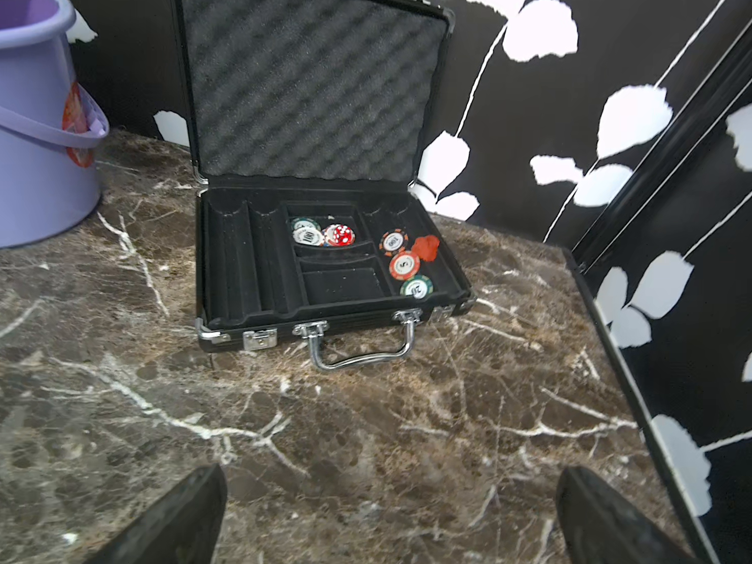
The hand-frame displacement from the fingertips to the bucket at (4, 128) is 12.0 in to the left, 2.7 in up and 9.0 in forward.
